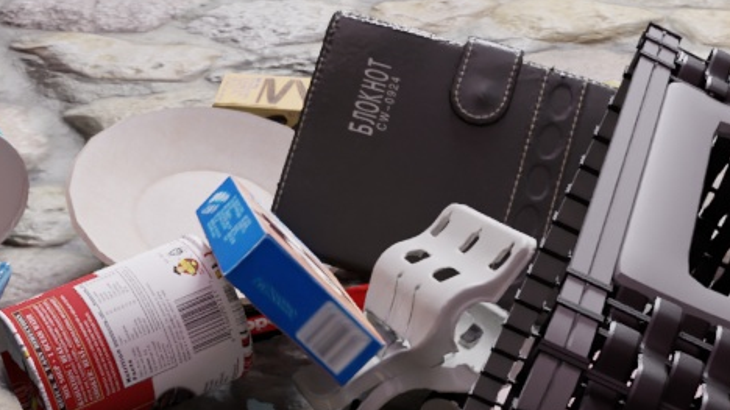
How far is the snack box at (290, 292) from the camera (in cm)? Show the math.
Edge pixels: (209, 195), (364, 367)
Real span ≈ 12.5 cm
Apparent span = √((364 - 209)² + (367 - 195)²) = 232 px
Focal length ≈ 1430 px
Distance from the camera = focal length × real span / apparent span = 1430 × 12.5 / 232 = 77.0 cm
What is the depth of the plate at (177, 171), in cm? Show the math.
Edge pixels: (68, 205), (293, 137)
Real span ≈ 15.1 cm
Apparent span = √((293 - 68)² + (205 - 137)²) = 235 px
Distance from the camera = focal length × real span / apparent span = 1430 × 15.1 / 235 = 91.9 cm
